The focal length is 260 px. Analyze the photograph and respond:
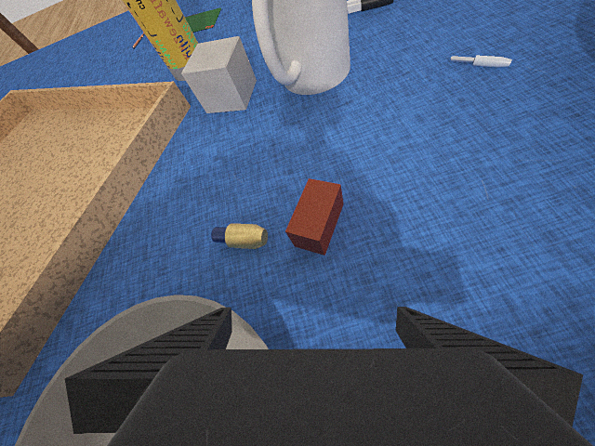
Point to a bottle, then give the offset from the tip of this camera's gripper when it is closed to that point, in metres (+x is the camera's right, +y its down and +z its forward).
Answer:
(165,32), offset (-0.144, -0.243, 0.144)

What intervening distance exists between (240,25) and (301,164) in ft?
0.884

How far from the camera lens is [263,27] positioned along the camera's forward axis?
16.9 cm

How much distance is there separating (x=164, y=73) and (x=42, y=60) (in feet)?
1.062

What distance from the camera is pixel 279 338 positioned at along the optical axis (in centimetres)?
15.0

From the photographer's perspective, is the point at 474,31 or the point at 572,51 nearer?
the point at 572,51

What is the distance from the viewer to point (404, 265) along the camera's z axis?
0.500ft

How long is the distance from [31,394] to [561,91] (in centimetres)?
41.7

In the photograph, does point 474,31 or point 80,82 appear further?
point 80,82

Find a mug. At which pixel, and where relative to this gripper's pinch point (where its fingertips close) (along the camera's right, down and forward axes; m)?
[304, 42], offset (-0.003, -0.189, 0.082)

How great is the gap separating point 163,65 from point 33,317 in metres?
0.320

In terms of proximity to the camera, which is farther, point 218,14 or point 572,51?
point 218,14

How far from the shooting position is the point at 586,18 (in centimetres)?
20.9

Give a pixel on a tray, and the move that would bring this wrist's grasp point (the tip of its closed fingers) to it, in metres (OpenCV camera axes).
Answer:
(54, 187), offset (-0.259, -0.082, 0.144)

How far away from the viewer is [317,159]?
20.6 centimetres

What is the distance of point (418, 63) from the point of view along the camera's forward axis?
0.230m

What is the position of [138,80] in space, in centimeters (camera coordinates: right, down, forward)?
(-21.0, -18.8, 33.9)

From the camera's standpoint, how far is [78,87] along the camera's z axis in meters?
0.301

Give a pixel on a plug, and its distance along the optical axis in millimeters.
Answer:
(241,235), 169 millimeters

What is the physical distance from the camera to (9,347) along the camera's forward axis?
166 millimetres

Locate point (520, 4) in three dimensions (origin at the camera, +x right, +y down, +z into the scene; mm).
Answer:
(204, -200, 236)

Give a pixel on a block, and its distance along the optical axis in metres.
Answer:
(315, 216), 0.154 metres
